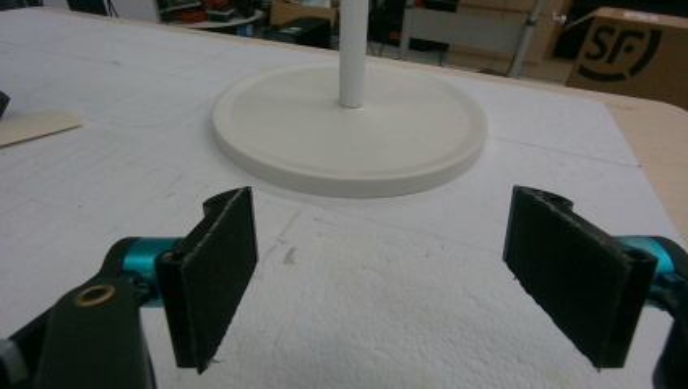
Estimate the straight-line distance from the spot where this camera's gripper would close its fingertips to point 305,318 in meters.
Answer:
0.056

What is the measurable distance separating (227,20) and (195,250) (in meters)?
2.849

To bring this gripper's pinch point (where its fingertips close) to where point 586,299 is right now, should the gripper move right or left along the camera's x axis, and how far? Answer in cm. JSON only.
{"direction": "right", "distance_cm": 4.2}

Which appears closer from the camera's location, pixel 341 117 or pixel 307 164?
pixel 307 164

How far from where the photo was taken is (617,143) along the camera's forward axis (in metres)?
0.271

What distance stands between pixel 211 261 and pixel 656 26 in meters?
1.663

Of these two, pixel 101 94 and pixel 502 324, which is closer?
pixel 502 324

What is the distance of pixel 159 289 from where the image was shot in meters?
0.063

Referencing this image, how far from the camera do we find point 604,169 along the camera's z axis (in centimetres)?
23.9

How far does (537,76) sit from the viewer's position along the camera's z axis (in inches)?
81.95

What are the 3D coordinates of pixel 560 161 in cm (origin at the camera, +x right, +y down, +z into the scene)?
(15.1, -2.3, 24.5)

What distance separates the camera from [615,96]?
1.158ft

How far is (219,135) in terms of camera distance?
227 mm

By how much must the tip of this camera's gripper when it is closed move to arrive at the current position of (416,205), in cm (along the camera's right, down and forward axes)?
(3.2, 0.0, 8.7)

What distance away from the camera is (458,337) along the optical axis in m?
0.136

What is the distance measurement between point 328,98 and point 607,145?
21.7cm

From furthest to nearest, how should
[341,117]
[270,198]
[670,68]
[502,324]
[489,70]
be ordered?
1. [489,70]
2. [670,68]
3. [341,117]
4. [270,198]
5. [502,324]

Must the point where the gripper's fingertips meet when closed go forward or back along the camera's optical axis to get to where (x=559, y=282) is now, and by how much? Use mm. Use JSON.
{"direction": "back", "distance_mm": 31}

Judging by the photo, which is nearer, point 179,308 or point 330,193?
point 179,308

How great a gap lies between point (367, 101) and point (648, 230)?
195mm

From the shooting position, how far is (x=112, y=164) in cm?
21.6

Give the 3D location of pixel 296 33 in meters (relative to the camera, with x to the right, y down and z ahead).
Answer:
(-0.211, -0.713, 1.559)

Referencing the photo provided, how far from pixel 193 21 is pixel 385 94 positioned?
8.615 ft

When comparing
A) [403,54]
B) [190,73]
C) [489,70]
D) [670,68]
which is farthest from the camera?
[489,70]

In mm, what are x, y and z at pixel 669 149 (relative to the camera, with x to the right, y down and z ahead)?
(247, -33, 266)

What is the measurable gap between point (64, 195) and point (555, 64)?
7.953 ft

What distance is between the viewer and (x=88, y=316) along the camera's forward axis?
0.050 meters
